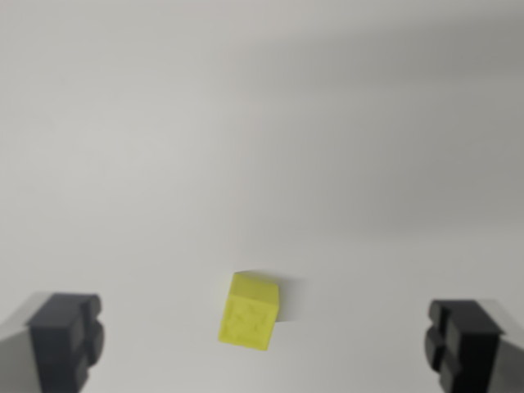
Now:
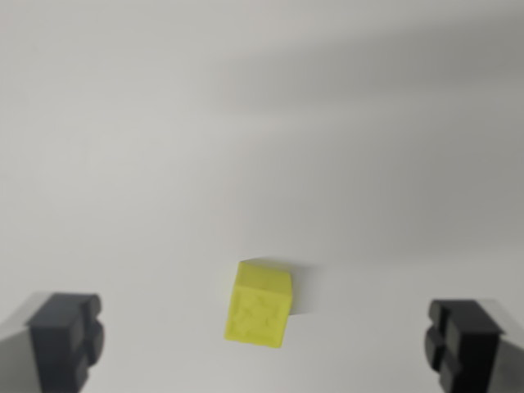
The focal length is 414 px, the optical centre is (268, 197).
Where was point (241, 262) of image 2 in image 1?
[235, 273]
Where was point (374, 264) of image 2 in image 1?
[353, 278]
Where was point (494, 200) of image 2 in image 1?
[460, 226]
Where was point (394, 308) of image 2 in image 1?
[369, 318]
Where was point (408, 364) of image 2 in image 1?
[381, 369]
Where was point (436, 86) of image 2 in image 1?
[410, 126]
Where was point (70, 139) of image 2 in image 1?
[88, 160]
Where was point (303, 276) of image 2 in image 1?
[290, 287]
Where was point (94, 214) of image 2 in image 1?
[106, 227]
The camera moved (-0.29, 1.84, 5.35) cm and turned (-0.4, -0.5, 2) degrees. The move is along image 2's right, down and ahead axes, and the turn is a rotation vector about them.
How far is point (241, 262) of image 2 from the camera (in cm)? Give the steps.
In image 1: (235, 273)
Lens distortion: small
Corrected for the turn = (235, 273) rotated by (0.4, 0.5, -2) degrees = (241, 271)
Parallax in y = 271 - 262 = 9 px, too small to triangulate
Depth ≈ 42.1 cm
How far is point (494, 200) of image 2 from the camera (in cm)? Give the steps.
In image 1: (460, 226)
Lens distortion: small
Corrected for the turn = (460, 226) rotated by (0.4, 0.5, -2) degrees = (465, 216)
Parallax in x = 465 - 494 = -29 px
Pixels from centre = 465 - 268 = 197 px
Depth = (focal length × move right - pixels from centre × move ahead) / parallax = (414 × (-0.29) - 197 × 5.35) / (-29) = (-120.06 - 1053.95) / (-29) = -1174.01 / (-29) = 40.5 cm
